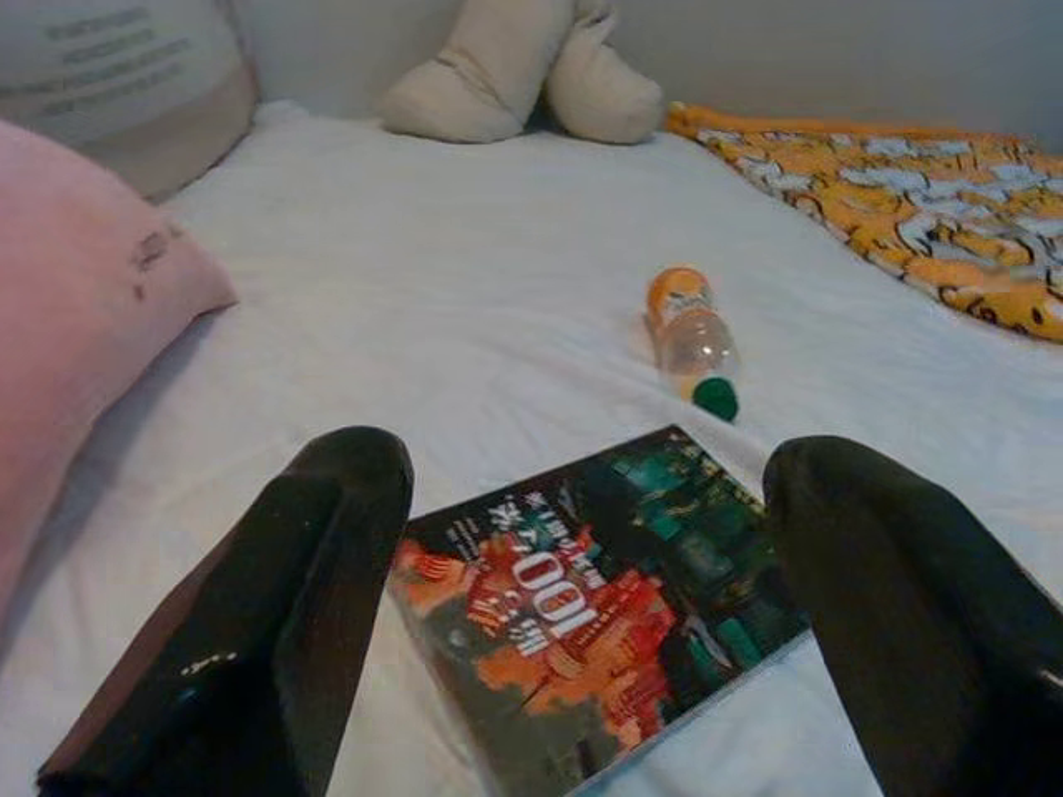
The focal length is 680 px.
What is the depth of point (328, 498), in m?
0.075
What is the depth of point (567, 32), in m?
1.138
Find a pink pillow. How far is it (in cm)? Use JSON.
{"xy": [105, 281], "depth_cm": 38.7}
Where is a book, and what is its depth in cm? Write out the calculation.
Location: (588, 598)
Endpoints: (538, 475), (667, 726)
Size in the image = sqrt((667 - 538)^2 + (726 - 475)^2) = 282 px
Physical size: about 15.0 cm
Depth = focal length * physical size / size in the image = 680 * 15.0 / 282 = 36.2 cm
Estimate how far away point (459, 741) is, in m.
0.287
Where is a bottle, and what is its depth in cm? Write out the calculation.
Location: (691, 339)
Endpoints: (657, 353), (729, 336)
Size in the image = sqrt((729 - 657)^2 + (353 - 336)^2) = 74 px
Physical size: about 6.0 cm
Depth = focal length * physical size / size in the image = 680 * 6.0 / 74 = 55.1 cm
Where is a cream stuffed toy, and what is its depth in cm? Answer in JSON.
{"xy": [510, 48], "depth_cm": 111.5}
